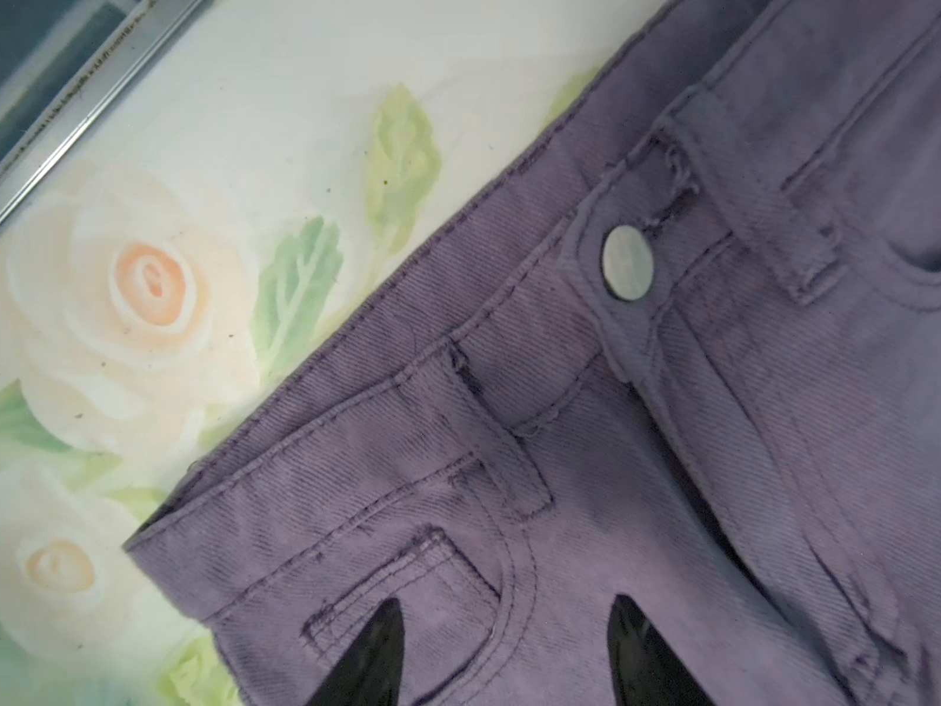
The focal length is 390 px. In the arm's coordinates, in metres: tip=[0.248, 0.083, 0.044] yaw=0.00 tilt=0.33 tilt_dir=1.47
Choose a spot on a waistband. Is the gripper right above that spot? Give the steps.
Waistband: pixel (724, 96)
Going straight down, the gripper lands at: (499, 538)
Gap right in the image: about 0.057 m
Gap up in the image: about 0.115 m
Image right, in the arm's axes = (cos(yaw), sin(yaw)) = (cos(0.00), sin(0.00)) = (1.000, 0.000)
Image up, in the arm's axes = (-sin(yaw), cos(yaw)) = (0.000, 1.000)
Move = gap right * image right + gap up * image up = 0.057 * (1.000, 0.000) + 0.115 * (0.000, 1.000) = (0.057, 0.115) m
Target = tip + move = (0.248, 0.083) + (0.057, 0.115) = (0.305, 0.198) m
Distance to move = sqrt(0.057^2 + 0.115^2) = 0.128 m
Lined up (within 0.02 m)? 0.128 >= 0.02, so no
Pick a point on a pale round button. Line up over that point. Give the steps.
Pale round button: pixel (626, 256)
Going straight down, the gripper lands at: (499, 538)
Gap right in the image: about 0.033 m
Gap up in the image: about 0.079 m
Image right, in the arm's axes = (cos(yaw), sin(yaw)) = (cos(0.00), sin(0.00)) = (1.000, 0.000)
Image up, in the arm's axes = (-sin(yaw), cos(yaw)) = (0.000, 1.000)
Move = gap right * image right + gap up * image up = 0.033 * (1.000, 0.000) + 0.079 * (0.000, 1.000) = (0.033, 0.079) m
Target = tip + move = (0.248, 0.083) + (0.033, 0.079) = (0.281, 0.162) m
Distance to move = sqrt(0.033^2 + 0.079^2) = 0.086 m
Lined up before moving (within 0.02 m)? 0.086 >= 0.02, so no
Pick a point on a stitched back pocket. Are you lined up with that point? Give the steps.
Stitched back pocket: pixel (450, 604)
Going straight down, the gripper lands at: (499, 538)
Gap right in the image: about -0.016 m
Gap up in the image: about -0.025 m
Image right, in the arm's axes = (cos(yaw), sin(yaw)) = (cos(0.00), sin(0.00)) = (1.000, 0.000)
Image up, in the arm's axes = (-sin(yaw), cos(yaw)) = (0.000, 1.000)
Move = gap right * image right + gap up * image up = -0.016 * (1.000, 0.000) + (-0.025) * (0.000, 1.000) = (-0.016, -0.025) m
Target = tip + move = (0.248, 0.083) + (-0.016, -0.025) = (0.232, 0.058) m
Distance to move = sqrt((-0.016)^2 + (-0.025)^2) = 0.030 m
Lined up (within 0.02 m)? 0.030 >= 0.02, so no
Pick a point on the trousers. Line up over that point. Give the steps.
Trousers: pixel (783, 449)
Going straight down, the gripper lands at: (499, 538)
Gap right in the image: about 0.081 m
Gap up in the image: about 0.029 m
Image right, in the arm's axes = (cos(yaw), sin(yaw)) = (cos(0.00), sin(0.00)) = (1.000, 0.000)
Image up, in the arm's axes = (-sin(yaw), cos(yaw)) = (0.000, 1.000)
Move = gap right * image right + gap up * image up = 0.081 * (1.000, 0.000) + 0.029 * (0.000, 1.000) = (0.081, 0.029) m
Target = tip + move = (0.248, 0.083) + (0.081, 0.029) = (0.329, 0.112) m
Distance to move = sqrt(0.081^2 + 0.029^2) = 0.086 m
Lined up before moving (within 0.02 m)? 0.086 >= 0.02, so no
